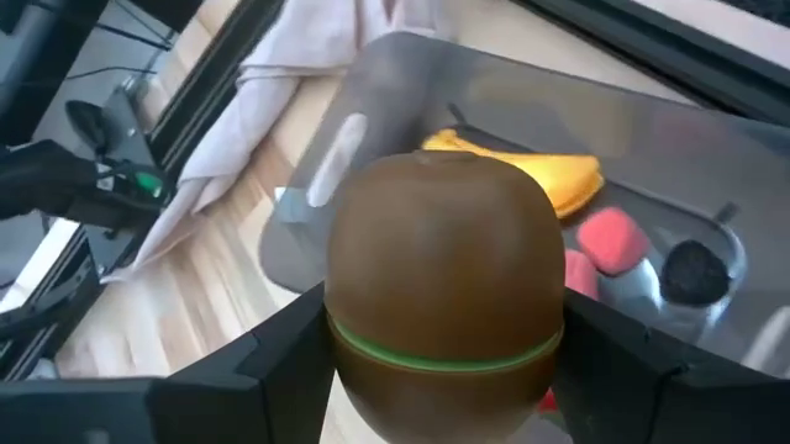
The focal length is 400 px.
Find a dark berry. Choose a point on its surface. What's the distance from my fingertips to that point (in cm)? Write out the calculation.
Where the fingertips would meet: pixel (435, 293), depth: about 10.9 cm
Dark berry: pixel (694, 271), depth: about 17.3 cm
Ahead = object depth - fingertip depth = 17.3 - 10.9 = 6.4 cm
Right of the fingertips: about 11.9 cm
Down from the fingertips: about 0.2 cm
Total distance = sqrt(ahead^2 + right^2 + down^2) = sqrt(6.4^2 + 11.9^2 + 0.2^2) = 13.5 cm
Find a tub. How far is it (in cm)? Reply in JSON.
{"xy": [396, 85], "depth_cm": 23.1}
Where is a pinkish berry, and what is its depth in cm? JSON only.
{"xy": [610, 237], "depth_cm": 18.5}
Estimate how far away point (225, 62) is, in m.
0.387
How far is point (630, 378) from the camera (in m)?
0.065
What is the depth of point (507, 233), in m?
0.069
